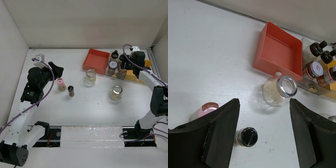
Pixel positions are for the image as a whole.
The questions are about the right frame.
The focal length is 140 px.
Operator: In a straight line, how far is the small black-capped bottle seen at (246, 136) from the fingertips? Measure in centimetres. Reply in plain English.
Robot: Around 17.3 cm to the small black-capped bottle seen at (246, 136).
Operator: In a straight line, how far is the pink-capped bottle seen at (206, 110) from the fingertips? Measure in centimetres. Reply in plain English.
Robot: Around 16.7 cm to the pink-capped bottle seen at (206, 110).
